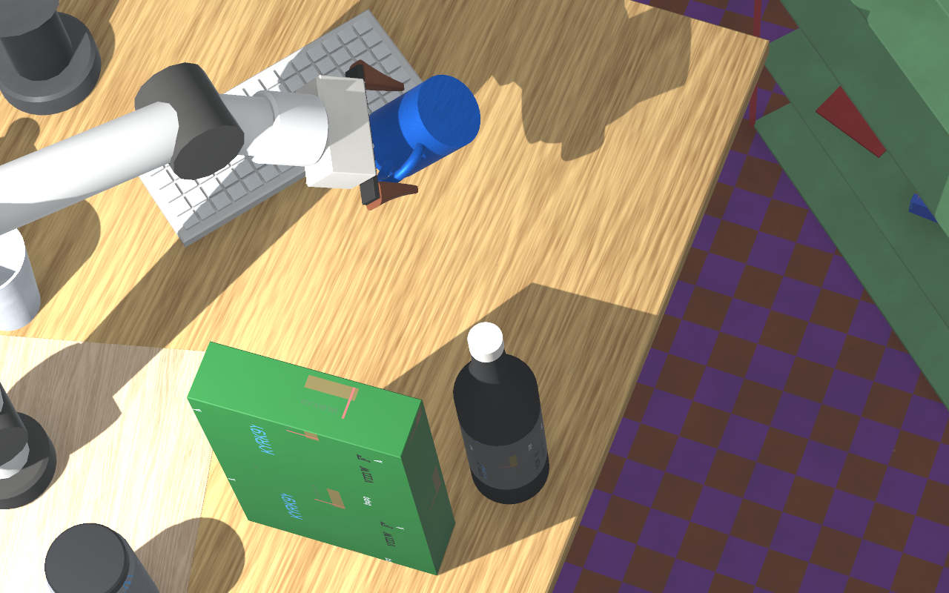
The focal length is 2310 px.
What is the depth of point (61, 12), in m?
2.46
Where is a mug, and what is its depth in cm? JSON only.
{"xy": [422, 127], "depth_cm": 212.8}
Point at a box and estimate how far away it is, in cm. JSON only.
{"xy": [325, 456], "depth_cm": 197.3}
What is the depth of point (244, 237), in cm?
235.9
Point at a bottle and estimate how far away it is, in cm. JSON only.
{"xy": [500, 419], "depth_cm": 203.4}
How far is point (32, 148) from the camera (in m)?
2.43
